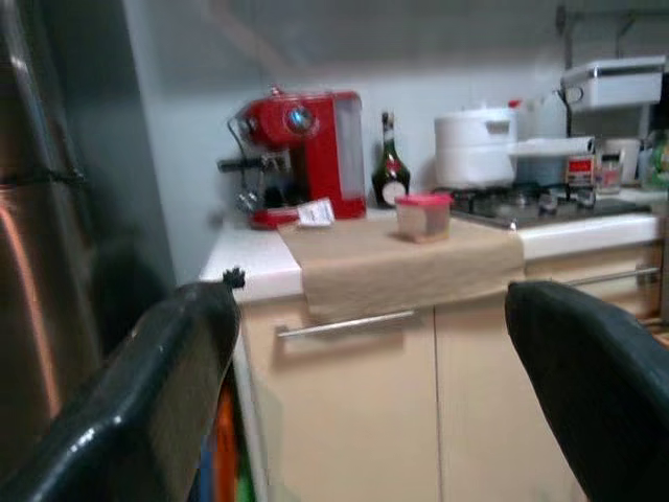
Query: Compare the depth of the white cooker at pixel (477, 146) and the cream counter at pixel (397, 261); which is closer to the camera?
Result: cream counter
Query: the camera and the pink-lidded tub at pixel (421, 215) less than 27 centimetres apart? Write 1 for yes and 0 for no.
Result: 0
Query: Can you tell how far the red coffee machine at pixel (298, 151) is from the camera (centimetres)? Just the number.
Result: 92.0
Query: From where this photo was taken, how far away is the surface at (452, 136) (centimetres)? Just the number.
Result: 95.8
